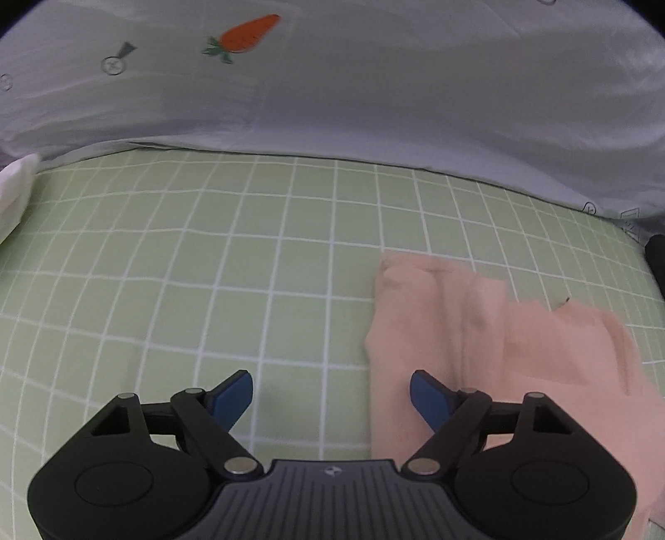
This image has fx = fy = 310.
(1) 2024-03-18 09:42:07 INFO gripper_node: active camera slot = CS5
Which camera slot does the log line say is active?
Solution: CS5
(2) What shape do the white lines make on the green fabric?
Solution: A grid of squares
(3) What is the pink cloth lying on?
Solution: The pink cloth is lying on the green checked sheet.
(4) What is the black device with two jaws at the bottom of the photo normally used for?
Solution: It is a gripper, used for grasping and picking things up.
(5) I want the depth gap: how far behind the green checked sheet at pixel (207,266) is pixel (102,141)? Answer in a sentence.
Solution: My estimate is 5.1 centimeters.
